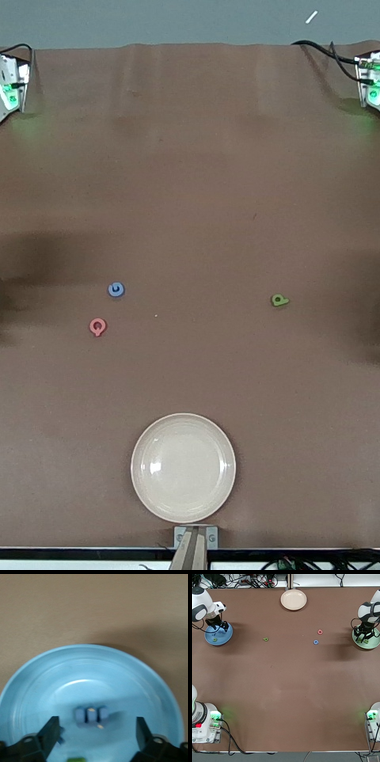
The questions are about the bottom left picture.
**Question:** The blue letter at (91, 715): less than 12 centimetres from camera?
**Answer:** Nope.

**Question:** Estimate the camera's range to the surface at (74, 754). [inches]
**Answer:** Close to 7.4 inches.

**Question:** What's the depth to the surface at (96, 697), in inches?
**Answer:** Close to 6.8 inches.

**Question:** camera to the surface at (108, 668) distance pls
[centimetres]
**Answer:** Roughly 16.2 centimetres from the viewpoint.

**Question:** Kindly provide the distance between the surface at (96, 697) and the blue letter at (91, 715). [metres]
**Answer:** My estimate is 0.021 metres.

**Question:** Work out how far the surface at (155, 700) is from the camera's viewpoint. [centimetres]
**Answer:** I'd say 15.7 centimetres.

